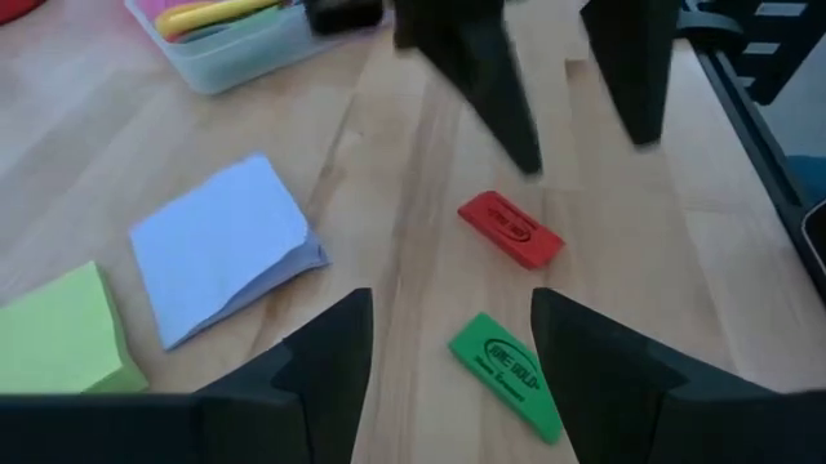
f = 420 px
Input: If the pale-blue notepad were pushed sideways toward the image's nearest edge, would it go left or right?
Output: Left.
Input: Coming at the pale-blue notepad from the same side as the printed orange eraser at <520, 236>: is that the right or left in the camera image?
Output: Right.
